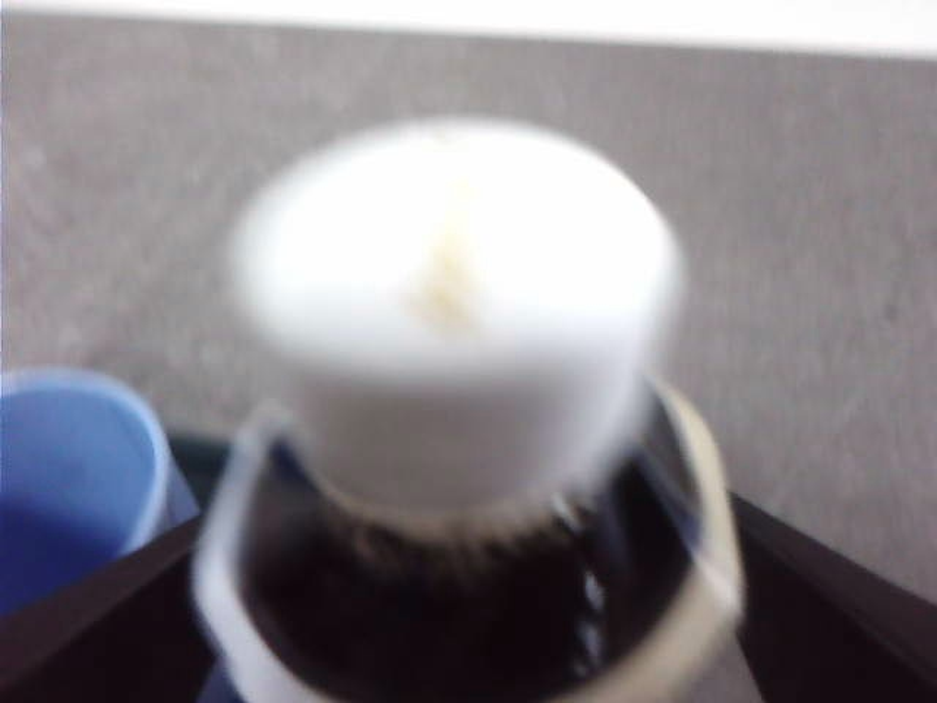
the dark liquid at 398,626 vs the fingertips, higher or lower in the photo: Lower.
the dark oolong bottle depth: 3 inches.
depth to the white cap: 7 inches.
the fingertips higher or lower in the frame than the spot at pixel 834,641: Higher.
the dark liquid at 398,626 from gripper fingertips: 2 inches.
